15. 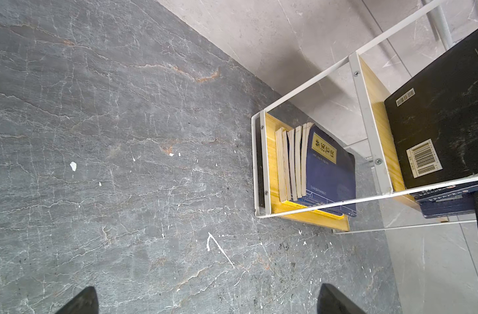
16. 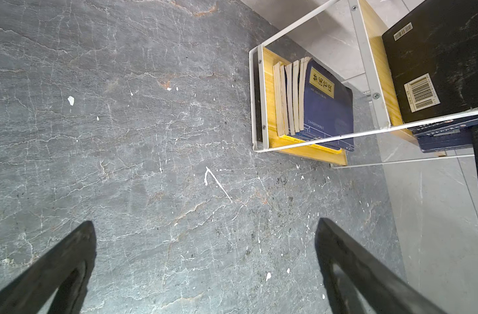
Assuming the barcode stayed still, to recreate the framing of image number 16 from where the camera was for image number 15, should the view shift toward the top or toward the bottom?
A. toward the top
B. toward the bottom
B. toward the bottom
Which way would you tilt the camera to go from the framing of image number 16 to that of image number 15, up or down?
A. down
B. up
B. up
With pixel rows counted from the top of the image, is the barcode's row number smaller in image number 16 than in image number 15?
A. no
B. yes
B. yes
